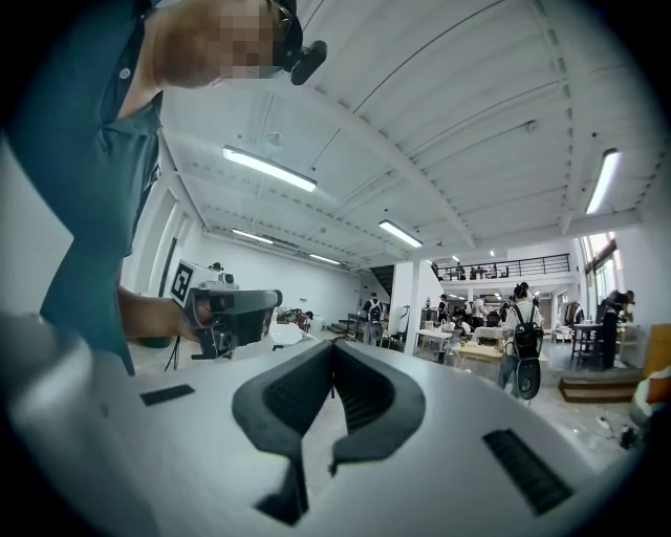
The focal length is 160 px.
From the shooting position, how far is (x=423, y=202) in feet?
7.137

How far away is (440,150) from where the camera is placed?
125.2 centimetres

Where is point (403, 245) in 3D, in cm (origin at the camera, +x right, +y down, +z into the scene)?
(175.9, -53.0, 399.3)

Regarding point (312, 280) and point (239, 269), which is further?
point (312, 280)

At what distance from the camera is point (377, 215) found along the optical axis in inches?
110.12

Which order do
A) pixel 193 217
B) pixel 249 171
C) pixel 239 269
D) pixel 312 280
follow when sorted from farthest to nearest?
pixel 312 280 > pixel 239 269 > pixel 193 217 > pixel 249 171

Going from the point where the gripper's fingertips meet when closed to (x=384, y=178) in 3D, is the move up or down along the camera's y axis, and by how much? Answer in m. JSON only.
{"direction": "up", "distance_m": 1.199}

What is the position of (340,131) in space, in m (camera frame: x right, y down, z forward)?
(0.036, -1.353, 1.314)

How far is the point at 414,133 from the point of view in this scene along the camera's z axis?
1171 mm

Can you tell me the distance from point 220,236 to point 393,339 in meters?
6.213

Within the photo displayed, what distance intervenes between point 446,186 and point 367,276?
4775mm

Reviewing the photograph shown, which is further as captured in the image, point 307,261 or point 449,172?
point 307,261

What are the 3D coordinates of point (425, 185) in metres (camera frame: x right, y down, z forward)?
(1.071, -0.980, 1.653)

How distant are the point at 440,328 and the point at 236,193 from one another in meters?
5.274

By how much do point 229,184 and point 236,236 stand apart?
279.6cm

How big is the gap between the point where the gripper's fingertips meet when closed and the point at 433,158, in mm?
2074

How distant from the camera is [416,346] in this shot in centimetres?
358.6

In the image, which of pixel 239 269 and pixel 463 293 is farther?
pixel 463 293

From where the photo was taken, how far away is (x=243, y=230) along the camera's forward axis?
4168mm

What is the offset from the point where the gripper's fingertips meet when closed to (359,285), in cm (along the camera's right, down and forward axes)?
(89.7, 73.7, 610.5)

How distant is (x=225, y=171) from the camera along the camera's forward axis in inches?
79.39

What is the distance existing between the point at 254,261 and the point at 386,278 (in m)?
4.611

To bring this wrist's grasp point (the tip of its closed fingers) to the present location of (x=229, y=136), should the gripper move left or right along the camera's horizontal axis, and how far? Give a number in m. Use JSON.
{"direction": "left", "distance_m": 1.292}

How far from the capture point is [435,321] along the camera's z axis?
4230 millimetres

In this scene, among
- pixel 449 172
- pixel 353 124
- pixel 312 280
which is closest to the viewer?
pixel 353 124

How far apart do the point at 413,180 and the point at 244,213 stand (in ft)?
11.906

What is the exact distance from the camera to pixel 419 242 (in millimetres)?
2845
